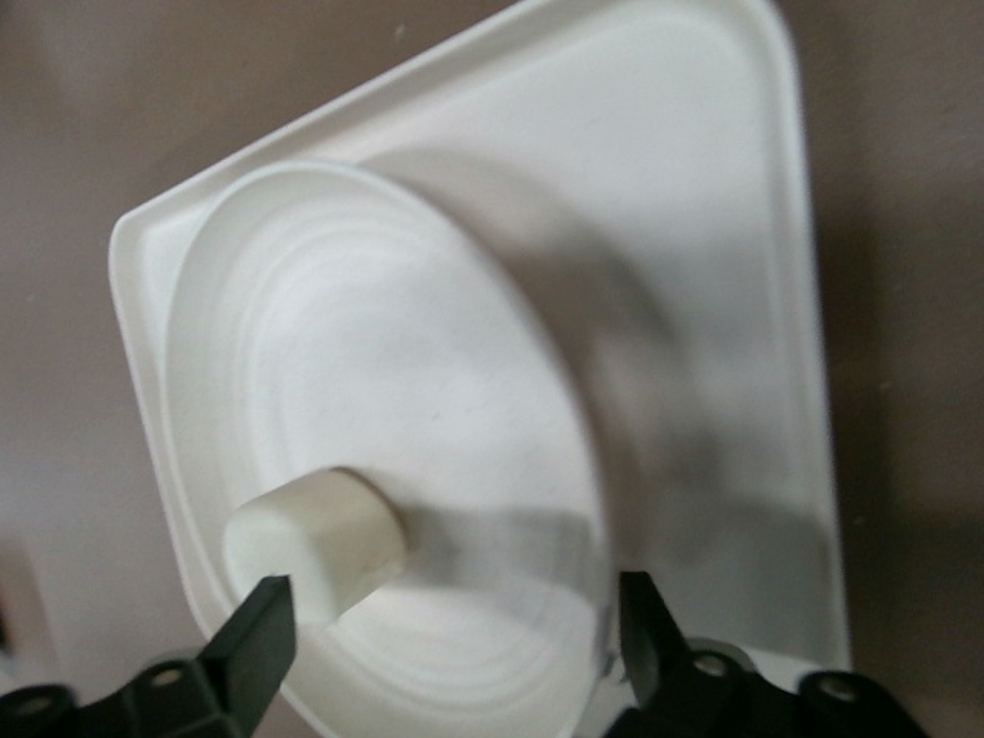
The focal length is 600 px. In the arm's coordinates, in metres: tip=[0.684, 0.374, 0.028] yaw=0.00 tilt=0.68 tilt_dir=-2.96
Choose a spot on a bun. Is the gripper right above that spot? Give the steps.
Bun: pixel (314, 541)
Spot straight below the gripper: (504, 554)
Offset right in the picture ~ -0.045 m
Offset up in the picture ~ 0.005 m
Picture right, in the arm's axes = (cos(yaw), sin(yaw)) = (cos(0.00), sin(0.00)) = (1.000, 0.000)
Picture up, in the arm's axes = (-sin(yaw), cos(yaw)) = (0.000, 1.000)
Move = offset right * picture right + offset up * picture up = -0.045 * (1.000, 0.000) + 0.005 * (0.000, 1.000) = (-0.045, 0.005) m
New position = tip + move = (0.684, 0.374) + (-0.045, 0.005) = (0.639, 0.379) m
Length of the move = sqrt((-0.045)**2 + 0.005**2) = 0.045 m
Lined up (within 0.02 m)? 0.045 >= 0.02, so no
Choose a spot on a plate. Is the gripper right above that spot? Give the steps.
Plate: pixel (385, 352)
Spot straight below the gripper: (504, 554)
Offset right in the picture ~ -0.047 m
Offset up in the picture ~ 0.057 m
Picture right, in the arm's axes = (cos(yaw), sin(yaw)) = (cos(0.00), sin(0.00)) = (1.000, 0.000)
Picture up, in the arm's axes = (-sin(yaw), cos(yaw)) = (0.000, 1.000)
Move = offset right * picture right + offset up * picture up = -0.047 * (1.000, 0.000) + 0.057 * (0.000, 1.000) = (-0.047, 0.057) m
New position = tip + move = (0.684, 0.374) + (-0.047, 0.057) = (0.637, 0.431) m
Length of the move = sqrt((-0.047)**2 + 0.057**2) = 0.074 m
Lined up (within 0.02 m)? 0.074 >= 0.02, so no
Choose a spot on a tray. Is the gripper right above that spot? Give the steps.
Tray: pixel (723, 231)
Spot straight below the gripper: (504, 554)
Offset right in the picture ~ 0.058 m
Offset up in the picture ~ 0.095 m
Picture right, in the arm's axes = (cos(yaw), sin(yaw)) = (cos(0.00), sin(0.00)) = (1.000, 0.000)
Picture up, in the arm's axes = (-sin(yaw), cos(yaw)) = (0.000, 1.000)
Move = offset right * picture right + offset up * picture up = 0.058 * (1.000, 0.000) + 0.095 * (0.000, 1.000) = (0.058, 0.095) m
New position = tip + move = (0.684, 0.374) + (0.058, 0.095) = (0.742, 0.469) m
Length of the move = sqrt(0.058**2 + 0.095**2) = 0.111 m
Lined up (within 0.02 m)? 0.111 >= 0.02, so no
